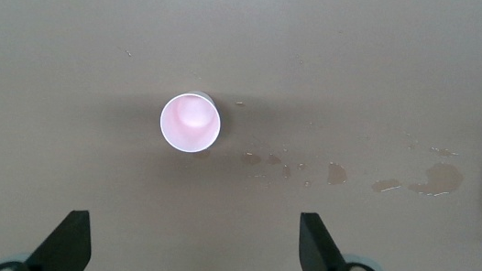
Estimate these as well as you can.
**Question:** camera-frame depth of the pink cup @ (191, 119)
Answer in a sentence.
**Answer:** Along the camera's viewing axis, the pink cup @ (191, 119) is 524mm out.

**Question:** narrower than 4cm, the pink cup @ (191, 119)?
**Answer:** No.

